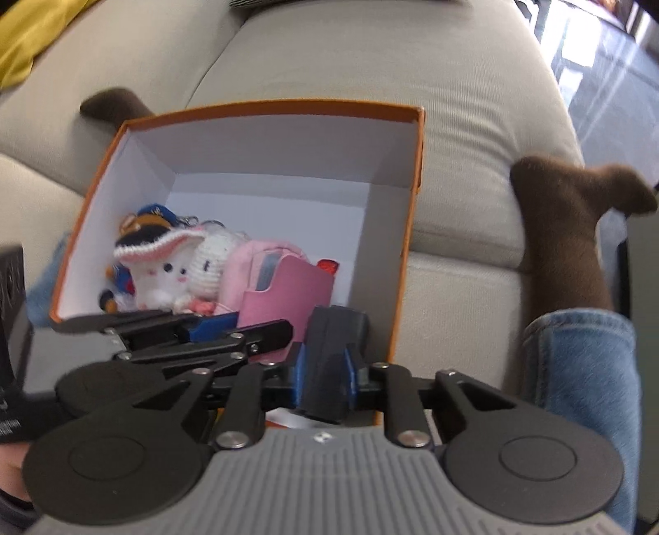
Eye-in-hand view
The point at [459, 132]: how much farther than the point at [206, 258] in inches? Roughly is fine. Approx. 3 in.
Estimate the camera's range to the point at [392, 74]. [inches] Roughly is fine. Approx. 13 in.
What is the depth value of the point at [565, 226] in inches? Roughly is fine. Approx. 8 in.
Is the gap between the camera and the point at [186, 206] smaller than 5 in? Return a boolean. False
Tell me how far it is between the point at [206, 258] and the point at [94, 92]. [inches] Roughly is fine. Approx. 14 in.
